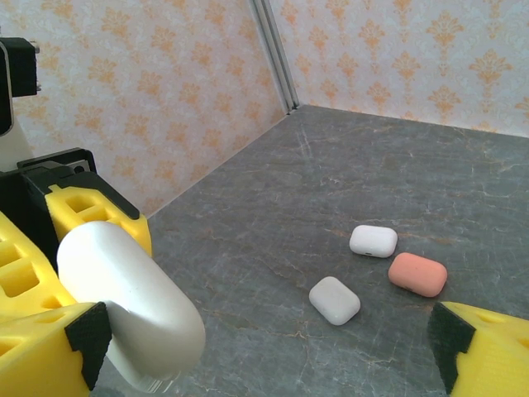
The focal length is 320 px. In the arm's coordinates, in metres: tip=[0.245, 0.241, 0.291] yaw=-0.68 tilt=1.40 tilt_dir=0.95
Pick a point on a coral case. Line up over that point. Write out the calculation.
Coral case: at (417, 274)
Going straight down, the gripper lands: below the image
Gap right in the image ≈ 0.093 m
Gap up in the image ≈ 0.189 m
Image right, in the arm's axes = (cos(yaw), sin(yaw)) = (cos(-0.68), sin(-0.68)) = (0.778, -0.629)
Image up, in the arm's axes = (-sin(yaw), cos(yaw)) = (0.629, 0.778)
Move = gap right × image right + gap up × image up = 0.093 × (0.778, -0.629) + 0.189 × (0.629, 0.778) = (0.191, 0.089) m
Goal = tip + move = (0.245, 0.241) + (0.191, 0.089) = (0.436, 0.330) m
Distance to move = √(0.191² + 0.089²) = 0.211 m
Lined up already (within 0.02 m)? 0.211 ≥ 0.02, so no
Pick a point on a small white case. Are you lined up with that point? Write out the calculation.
Small white case: at (374, 241)
Going straight down, the gripper lands: below the image
Gap right in the image ≈ 0.060 m
Gap up in the image ≈ 0.252 m
Image right, in the arm's axes = (cos(yaw), sin(yaw)) = (cos(-0.68), sin(-0.68)) = (0.778, -0.629)
Image up, in the arm's axes = (-sin(yaw), cos(yaw)) = (0.629, 0.778)
Move = gap right × image right + gap up × image up = 0.060 × (0.778, -0.629) + 0.252 × (0.629, 0.778) = (0.205, 0.158) m
Goal = tip + move = (0.245, 0.241) + (0.205, 0.158) = (0.450, 0.399) m
Distance to move = √(0.205² + 0.158²) = 0.259 m
Lined up (within 0.02 m)? 0.259 ≥ 0.02, so no
